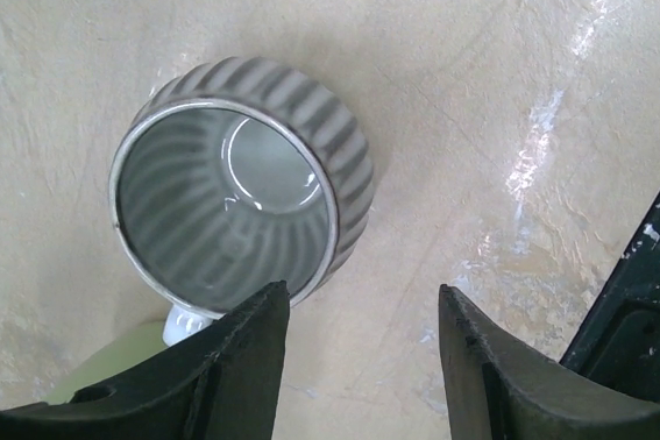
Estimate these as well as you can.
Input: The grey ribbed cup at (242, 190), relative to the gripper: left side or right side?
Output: Left
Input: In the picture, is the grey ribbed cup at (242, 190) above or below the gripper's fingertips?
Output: Above
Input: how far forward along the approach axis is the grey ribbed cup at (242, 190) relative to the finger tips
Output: Approximately 97 mm
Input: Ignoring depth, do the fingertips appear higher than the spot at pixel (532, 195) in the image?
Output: No
